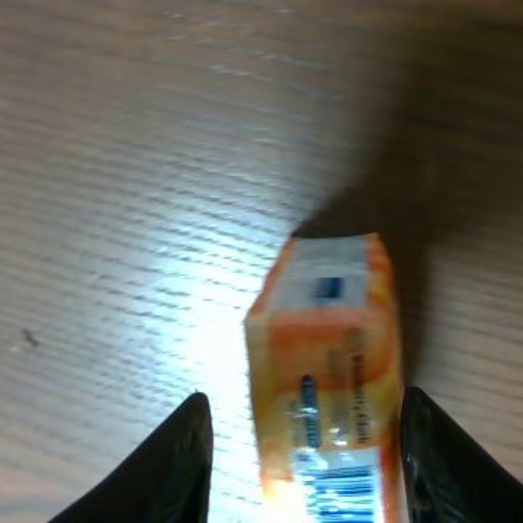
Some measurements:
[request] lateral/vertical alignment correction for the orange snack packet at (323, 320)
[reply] Right 0cm and up 3cm.
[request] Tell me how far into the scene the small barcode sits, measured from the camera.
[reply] About 8cm.
